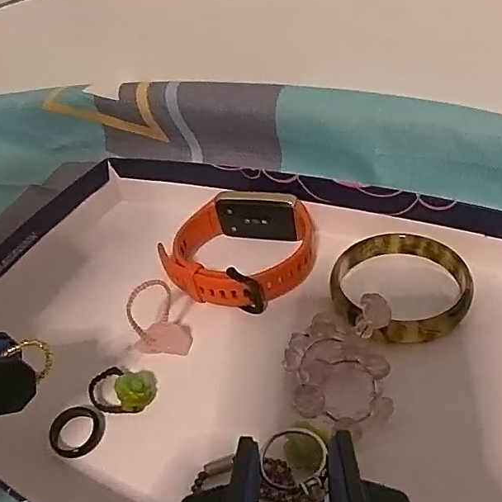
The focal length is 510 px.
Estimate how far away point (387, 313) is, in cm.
19.1
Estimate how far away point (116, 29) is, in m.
0.328
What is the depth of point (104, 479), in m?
0.169
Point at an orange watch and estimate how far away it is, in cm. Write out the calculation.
Pixel: (266, 216)
Endpoints: (188, 295), (303, 205)
Size in pixels = sqrt((303 - 188)^2 + (295 - 205)^2) = 146 px
Real size: about 6.8 cm
Distance from the camera = focal length * real size / size in pixels = 510 * 6.8 / 146 = 23.8 cm
